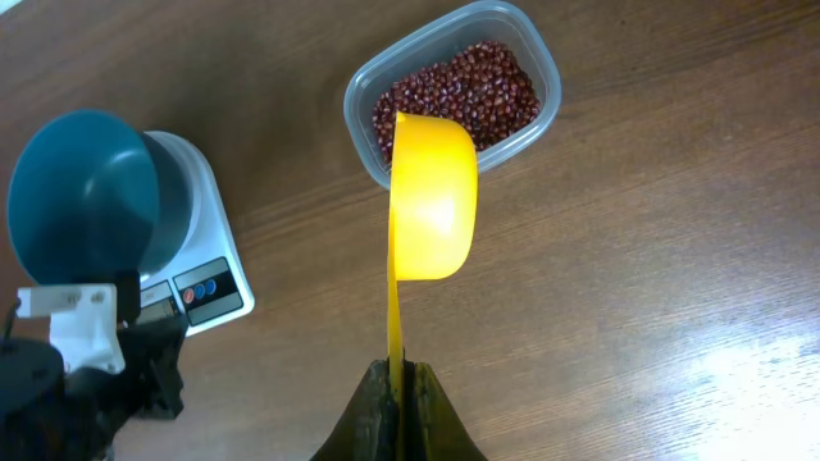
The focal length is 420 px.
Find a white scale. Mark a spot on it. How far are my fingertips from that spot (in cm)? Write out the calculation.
Where the fingertips would meet: at (405, 382), depth ~ 9.5 cm
White scale: at (197, 288), depth ~ 42.7 cm
Ahead = object depth - fingertip depth = 42.7 - 9.5 = 33.2 cm
Right of the fingertips ~ -21.4 cm
Down from the fingertips ~ 2.6 cm
Straight-line distance = sqrt(ahead**2 + right**2 + down**2) = sqrt(33.2**2 + (-21.4)**2 + 2.6**2) = 39.6 cm
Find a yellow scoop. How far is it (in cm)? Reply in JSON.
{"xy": [423, 209], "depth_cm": 12.4}
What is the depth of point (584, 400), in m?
0.35
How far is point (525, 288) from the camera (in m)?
0.37
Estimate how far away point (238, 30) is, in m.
0.46
